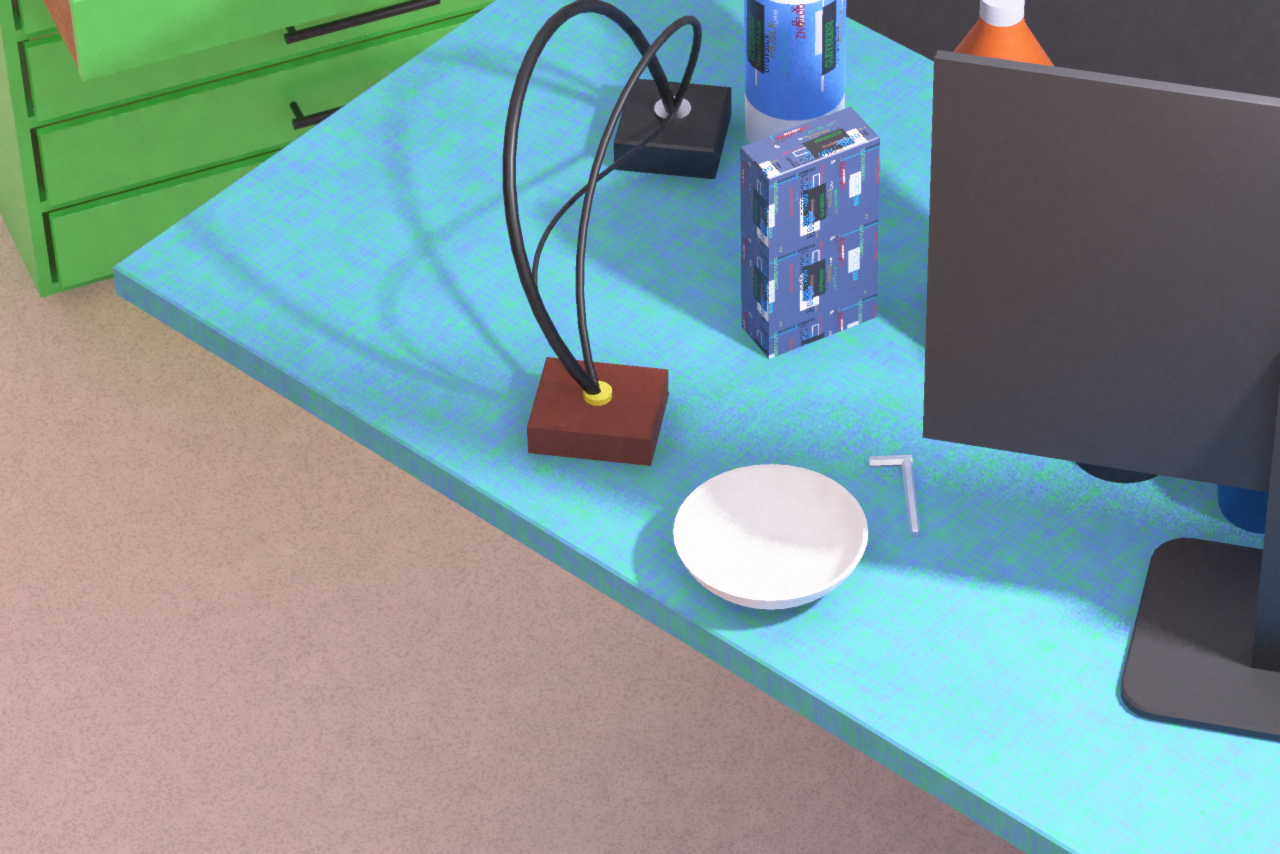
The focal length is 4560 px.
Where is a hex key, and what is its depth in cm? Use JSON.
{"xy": [908, 486], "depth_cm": 318.4}
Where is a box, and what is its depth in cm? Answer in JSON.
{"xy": [809, 231], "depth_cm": 323.1}
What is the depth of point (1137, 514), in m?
3.169
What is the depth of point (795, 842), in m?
4.047
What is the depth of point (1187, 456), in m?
2.968
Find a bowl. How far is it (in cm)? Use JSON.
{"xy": [770, 535], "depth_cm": 315.6}
